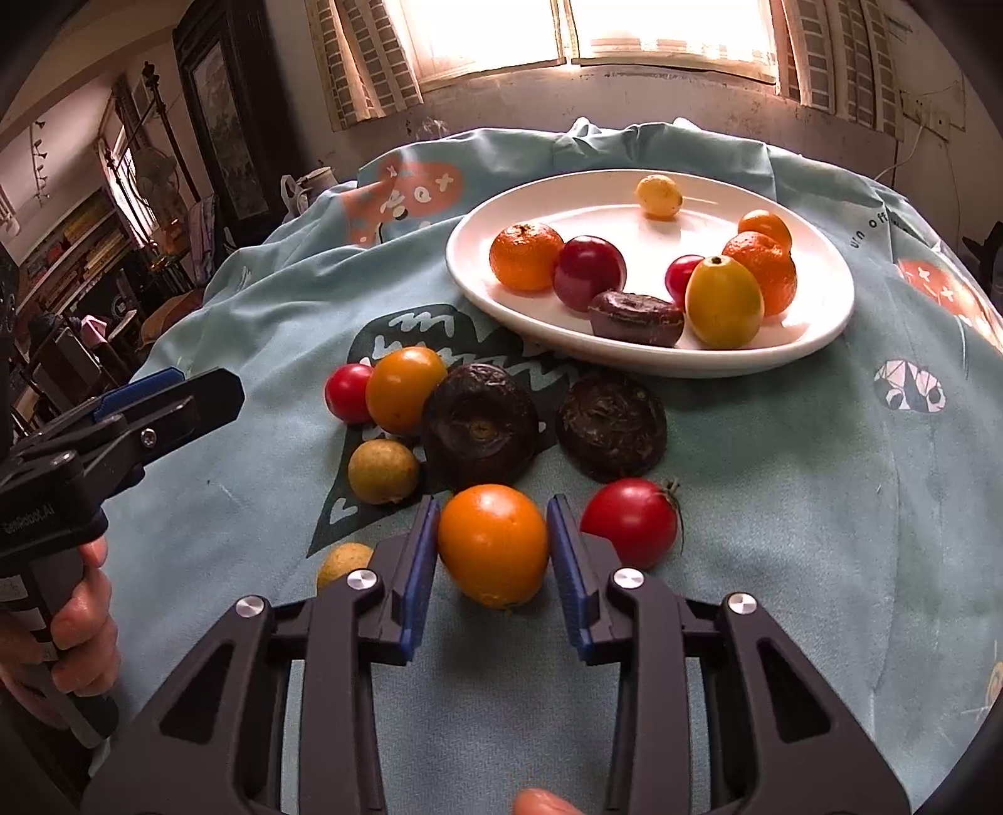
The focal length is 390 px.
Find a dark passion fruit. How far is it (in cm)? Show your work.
Position in the image: (478, 420)
Edge pixels: (421, 431), (538, 419)
Apparent size = sqrt((538 - 421)^2 + (431 - 419)^2) = 118 px
Actual size ≈ 4.4 cm
Depth = focal length * actual size / apparent size = 390 * 4.4 / 118 = 14.5 cm
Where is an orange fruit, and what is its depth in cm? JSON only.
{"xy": [493, 533], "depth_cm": 9.9}
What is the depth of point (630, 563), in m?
0.10
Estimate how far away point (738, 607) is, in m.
0.06
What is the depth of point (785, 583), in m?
0.09
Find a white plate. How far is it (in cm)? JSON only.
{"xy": [593, 202], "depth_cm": 28.0}
